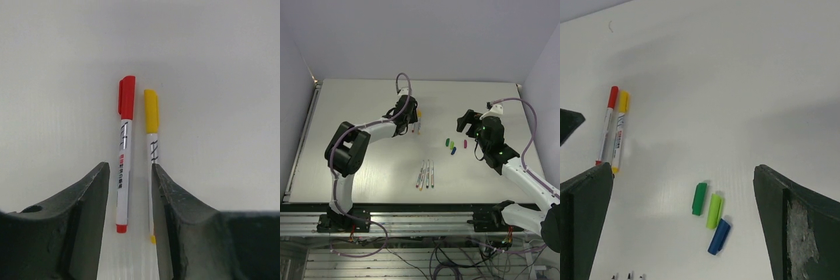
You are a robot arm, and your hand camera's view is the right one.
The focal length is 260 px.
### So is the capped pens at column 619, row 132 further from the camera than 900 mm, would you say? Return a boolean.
False

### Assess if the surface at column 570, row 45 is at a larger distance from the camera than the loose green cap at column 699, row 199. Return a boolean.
True

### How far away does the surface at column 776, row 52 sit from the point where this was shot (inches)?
15.0 in

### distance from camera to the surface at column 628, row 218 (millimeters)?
362 mm

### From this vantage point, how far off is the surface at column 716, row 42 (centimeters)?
42.2 cm

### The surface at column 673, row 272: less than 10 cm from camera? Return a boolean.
False

